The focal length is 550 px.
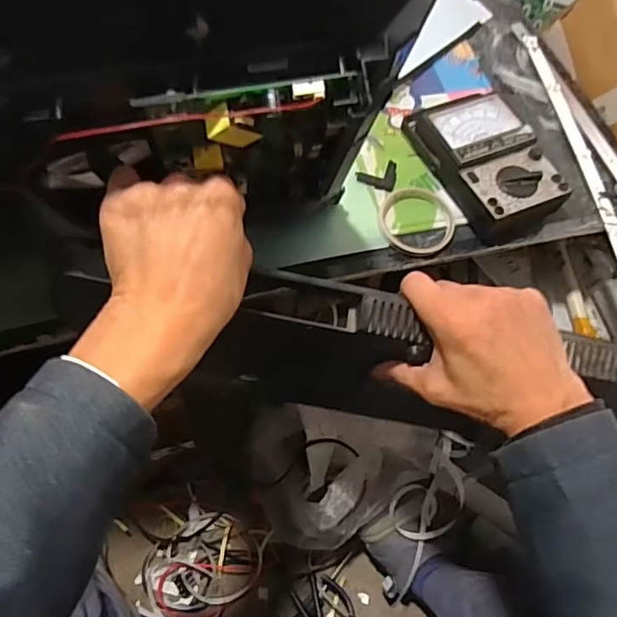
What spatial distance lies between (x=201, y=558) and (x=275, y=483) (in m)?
0.142

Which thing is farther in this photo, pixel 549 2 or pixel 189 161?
pixel 549 2

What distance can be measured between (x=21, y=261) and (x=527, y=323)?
43.1cm

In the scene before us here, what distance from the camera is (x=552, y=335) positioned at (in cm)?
39.1

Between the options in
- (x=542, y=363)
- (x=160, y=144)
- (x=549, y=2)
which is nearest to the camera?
(x=160, y=144)

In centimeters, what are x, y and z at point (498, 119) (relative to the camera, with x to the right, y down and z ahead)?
(22.6, -22.7, 68.4)

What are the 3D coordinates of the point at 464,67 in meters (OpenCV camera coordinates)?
(0.213, -0.332, 0.783)

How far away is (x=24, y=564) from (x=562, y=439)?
1.027ft

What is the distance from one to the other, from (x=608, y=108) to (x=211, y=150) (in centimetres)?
63.5

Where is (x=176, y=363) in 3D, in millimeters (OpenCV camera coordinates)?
(-73, 30, 295)

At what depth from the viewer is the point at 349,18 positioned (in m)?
0.281

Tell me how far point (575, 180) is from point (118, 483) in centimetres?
65.8

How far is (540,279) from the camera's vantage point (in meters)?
0.818

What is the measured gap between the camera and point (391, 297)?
403 mm

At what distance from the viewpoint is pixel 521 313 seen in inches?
15.31

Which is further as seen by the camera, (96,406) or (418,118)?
(418,118)

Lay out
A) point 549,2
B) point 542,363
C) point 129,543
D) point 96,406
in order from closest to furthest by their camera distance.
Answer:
1. point 96,406
2. point 542,363
3. point 129,543
4. point 549,2

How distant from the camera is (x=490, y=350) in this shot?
1.237ft

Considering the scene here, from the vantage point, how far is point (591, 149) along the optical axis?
2.386 ft

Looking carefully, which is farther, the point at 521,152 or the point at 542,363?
the point at 521,152

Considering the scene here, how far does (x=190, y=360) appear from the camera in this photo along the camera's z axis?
0.992 feet

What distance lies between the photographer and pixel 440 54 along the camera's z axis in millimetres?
790

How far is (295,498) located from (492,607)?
25.4 cm
